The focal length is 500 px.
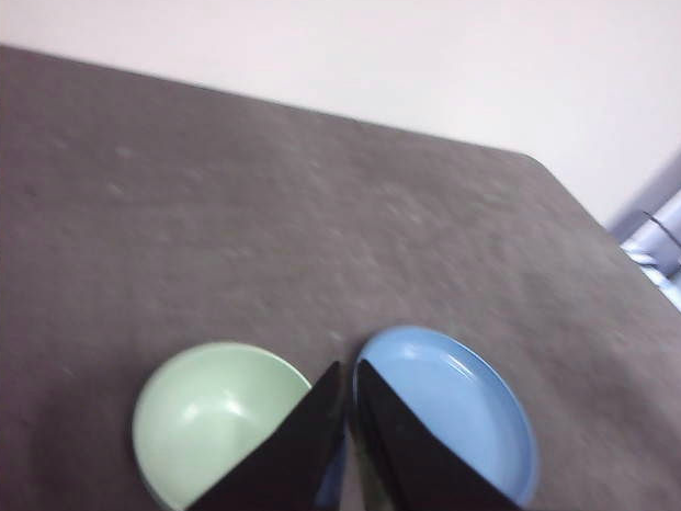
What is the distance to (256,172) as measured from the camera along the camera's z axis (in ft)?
2.202

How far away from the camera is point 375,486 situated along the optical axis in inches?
3.58

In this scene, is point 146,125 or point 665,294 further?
point 665,294

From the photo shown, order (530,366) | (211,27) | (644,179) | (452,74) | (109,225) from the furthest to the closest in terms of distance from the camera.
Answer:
(644,179), (452,74), (211,27), (530,366), (109,225)

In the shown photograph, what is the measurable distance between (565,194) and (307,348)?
2.871 ft

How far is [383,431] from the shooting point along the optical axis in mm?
87

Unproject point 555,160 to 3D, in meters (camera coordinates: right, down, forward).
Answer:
(0.545, -0.241, 1.257)

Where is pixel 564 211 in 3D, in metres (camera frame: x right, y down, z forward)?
(0.480, -0.096, 1.063)

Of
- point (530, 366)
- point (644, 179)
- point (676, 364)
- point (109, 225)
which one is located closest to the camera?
point (109, 225)

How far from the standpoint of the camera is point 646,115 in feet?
4.132

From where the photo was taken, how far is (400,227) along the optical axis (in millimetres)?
732

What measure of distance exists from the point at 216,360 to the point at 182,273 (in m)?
0.136

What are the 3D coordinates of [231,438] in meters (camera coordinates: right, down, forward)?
(-0.084, 0.142, 0.390)

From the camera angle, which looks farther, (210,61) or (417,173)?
(417,173)

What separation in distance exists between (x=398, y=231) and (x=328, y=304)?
21.4 cm

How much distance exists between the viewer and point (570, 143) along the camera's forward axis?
4.030 ft

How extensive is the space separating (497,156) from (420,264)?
1.814 feet

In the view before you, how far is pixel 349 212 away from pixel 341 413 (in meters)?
0.607

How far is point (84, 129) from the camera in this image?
583 mm

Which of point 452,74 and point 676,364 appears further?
point 452,74

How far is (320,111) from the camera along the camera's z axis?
88.6 cm

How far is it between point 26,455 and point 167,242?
0.770ft

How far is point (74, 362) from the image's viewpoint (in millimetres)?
388
